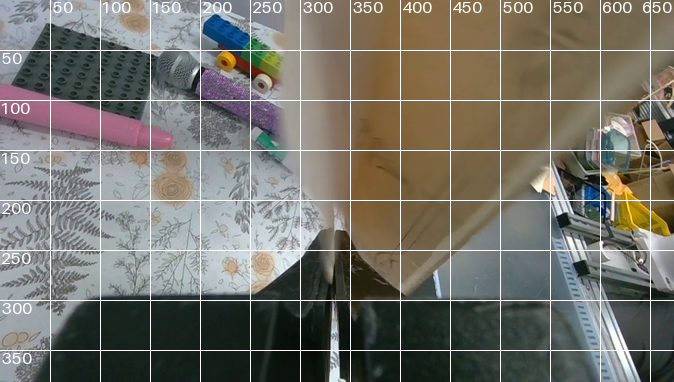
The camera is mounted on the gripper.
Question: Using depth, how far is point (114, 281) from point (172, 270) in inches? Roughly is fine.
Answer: 2 in

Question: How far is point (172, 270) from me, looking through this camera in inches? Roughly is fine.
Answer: 15 in

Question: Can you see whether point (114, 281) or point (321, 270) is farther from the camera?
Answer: Point (114, 281)

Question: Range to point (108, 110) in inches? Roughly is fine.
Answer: 16 in

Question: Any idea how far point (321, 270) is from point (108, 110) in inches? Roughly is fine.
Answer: 17 in

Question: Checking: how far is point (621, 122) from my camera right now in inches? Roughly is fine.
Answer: 105 in

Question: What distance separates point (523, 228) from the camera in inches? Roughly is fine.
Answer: 27 in

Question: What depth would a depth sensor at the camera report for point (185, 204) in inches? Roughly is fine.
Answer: 16 in

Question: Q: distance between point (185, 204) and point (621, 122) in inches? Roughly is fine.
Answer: 132 in

